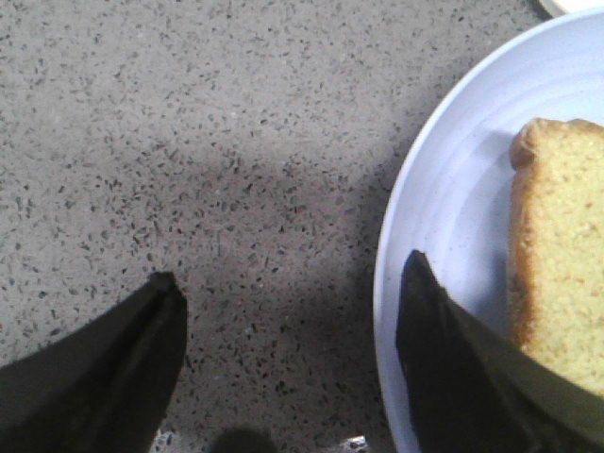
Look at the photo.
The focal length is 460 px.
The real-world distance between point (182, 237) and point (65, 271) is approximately 4.0 cm.
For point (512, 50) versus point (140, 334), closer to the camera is point (140, 334).
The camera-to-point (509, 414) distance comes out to 7.0 cm.
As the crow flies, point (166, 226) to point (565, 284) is 13.2 cm.
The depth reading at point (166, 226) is 16.5 cm.
